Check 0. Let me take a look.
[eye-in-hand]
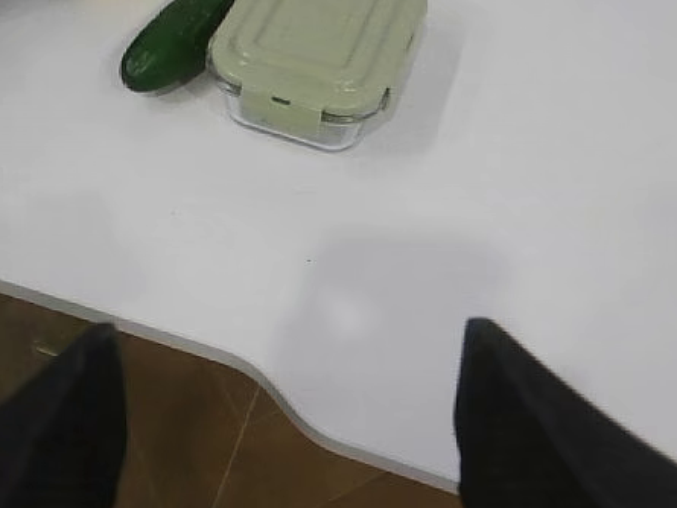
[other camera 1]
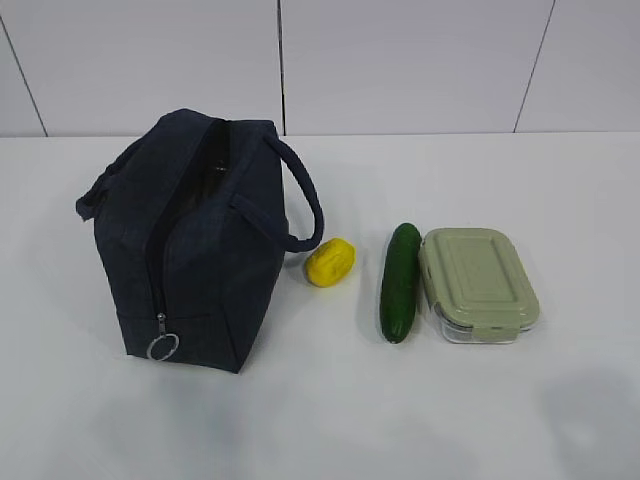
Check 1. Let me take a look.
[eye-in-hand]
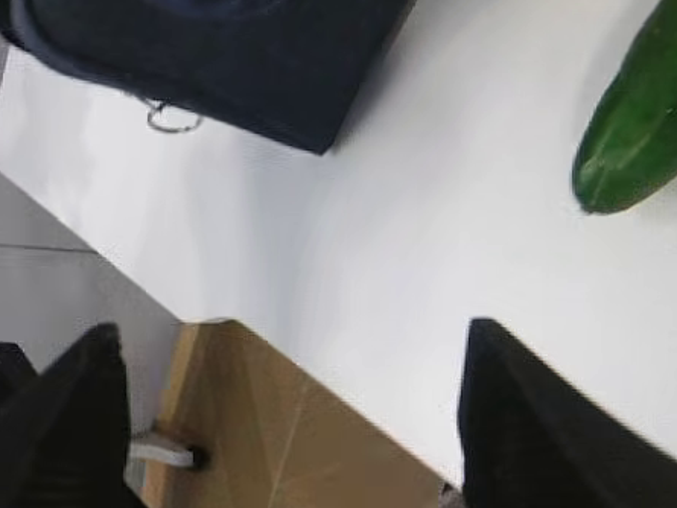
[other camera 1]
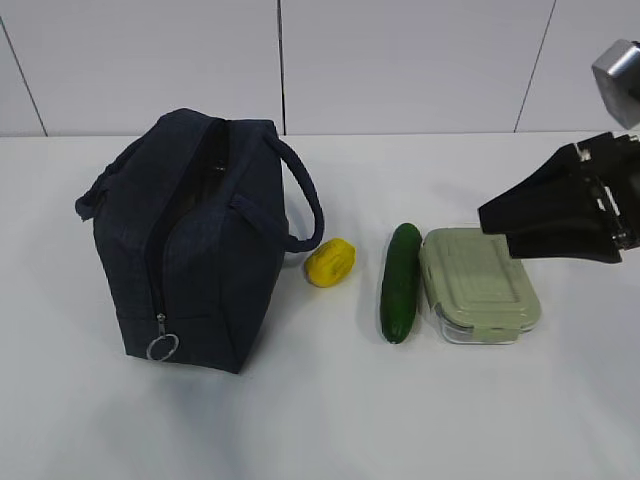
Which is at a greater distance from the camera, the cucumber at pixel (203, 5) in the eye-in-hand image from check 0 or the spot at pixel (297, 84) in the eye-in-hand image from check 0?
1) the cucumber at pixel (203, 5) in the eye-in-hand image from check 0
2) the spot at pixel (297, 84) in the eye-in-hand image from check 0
1
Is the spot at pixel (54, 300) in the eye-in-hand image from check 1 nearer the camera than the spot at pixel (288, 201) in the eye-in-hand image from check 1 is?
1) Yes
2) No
2
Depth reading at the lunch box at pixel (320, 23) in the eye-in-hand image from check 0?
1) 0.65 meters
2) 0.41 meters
2
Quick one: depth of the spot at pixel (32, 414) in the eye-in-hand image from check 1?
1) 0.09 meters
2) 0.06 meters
1
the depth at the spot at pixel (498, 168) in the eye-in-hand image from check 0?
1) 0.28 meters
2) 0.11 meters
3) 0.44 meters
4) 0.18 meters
3
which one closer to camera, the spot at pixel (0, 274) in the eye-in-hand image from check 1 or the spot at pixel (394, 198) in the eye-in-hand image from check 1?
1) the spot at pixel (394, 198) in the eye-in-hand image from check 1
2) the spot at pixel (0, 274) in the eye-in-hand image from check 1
1
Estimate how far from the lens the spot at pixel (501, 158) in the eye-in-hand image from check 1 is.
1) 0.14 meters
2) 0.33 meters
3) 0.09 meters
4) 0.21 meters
2
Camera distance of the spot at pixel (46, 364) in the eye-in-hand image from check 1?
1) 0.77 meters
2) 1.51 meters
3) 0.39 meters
2
